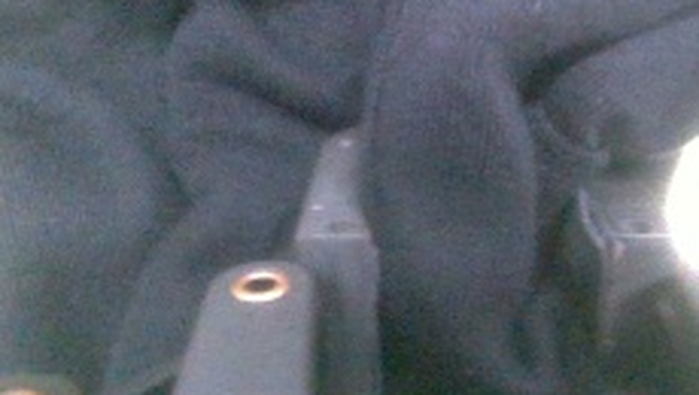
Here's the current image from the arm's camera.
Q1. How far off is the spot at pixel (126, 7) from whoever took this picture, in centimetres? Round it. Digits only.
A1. 12

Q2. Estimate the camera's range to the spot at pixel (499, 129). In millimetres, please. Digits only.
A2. 79

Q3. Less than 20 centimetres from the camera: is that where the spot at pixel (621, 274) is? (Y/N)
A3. Y.

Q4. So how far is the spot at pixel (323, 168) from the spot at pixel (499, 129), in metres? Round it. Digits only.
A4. 0.03

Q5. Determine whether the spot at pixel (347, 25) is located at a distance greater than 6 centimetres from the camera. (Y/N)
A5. Y.

